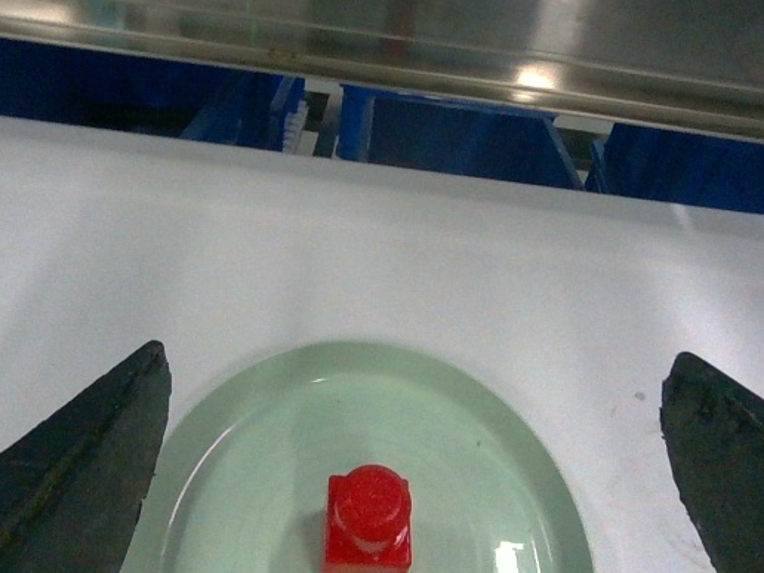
Q1. Check the distance from my fingertips to the red block. Answer in centimeters. Digits only.
A1. 12.9

Q2. camera view, up or down, to get the fingers pointed at the pale green plate
A2. down

Q3. If the hand keeps moving straight where it points, how far until the fingertips are level with the pale green plate (centimeters)? Digits only.
A3. 8.3

Q4. Test item: indicate whether the pale green plate is located left or right of the gripper.
A4. left

